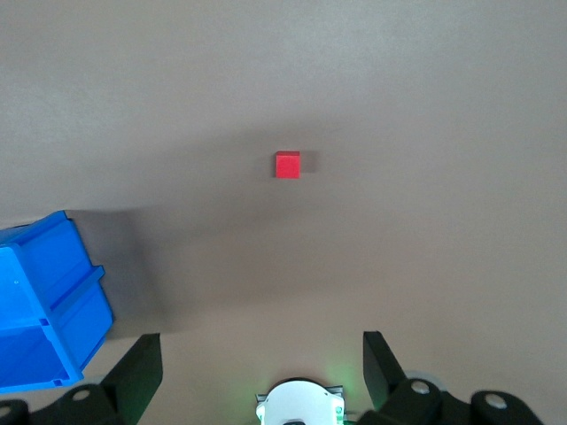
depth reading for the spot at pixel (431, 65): 48.7 centimetres
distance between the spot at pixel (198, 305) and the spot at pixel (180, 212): 18.9 centimetres
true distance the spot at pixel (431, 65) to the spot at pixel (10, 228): 74.3 centimetres
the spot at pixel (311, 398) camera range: 67.7 centimetres
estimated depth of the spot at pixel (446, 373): 69.1 centimetres
